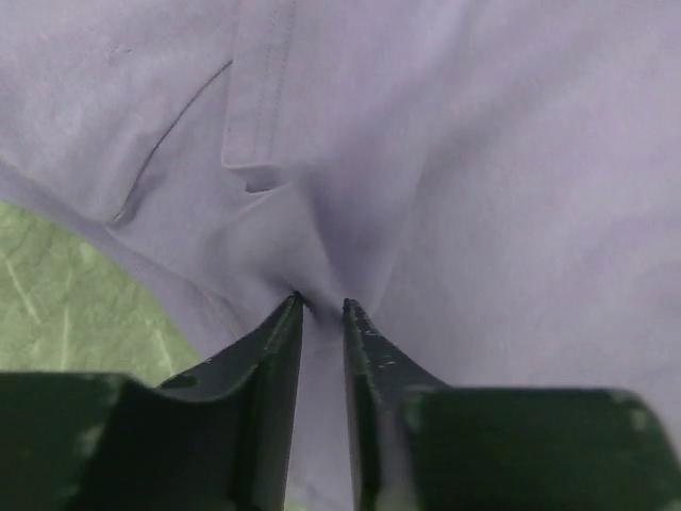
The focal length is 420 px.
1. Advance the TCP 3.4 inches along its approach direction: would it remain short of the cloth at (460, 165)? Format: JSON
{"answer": false}
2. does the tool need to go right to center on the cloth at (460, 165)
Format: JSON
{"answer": true}
